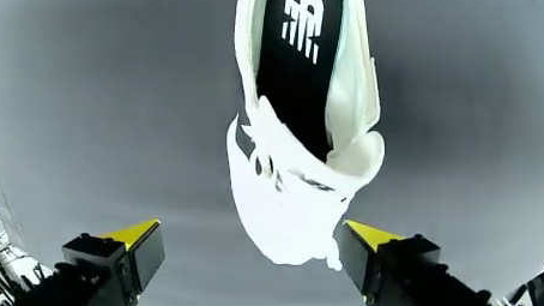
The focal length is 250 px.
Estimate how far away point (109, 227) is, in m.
0.310
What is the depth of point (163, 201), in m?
0.279
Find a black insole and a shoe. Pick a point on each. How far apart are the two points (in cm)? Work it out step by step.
Black insole: at (302, 11), depth ≈ 16.9 cm
Shoe: at (313, 93), depth ≈ 19.0 cm
Difference across the image ≈ 6.0 cm
Depth difference = 19.0 - 16.9 = 2.1 cm
Distance = √(difference across the image² + depth difference²) = √(6.0² + 2.1²) = 6.4 cm
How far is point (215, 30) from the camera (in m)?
0.219
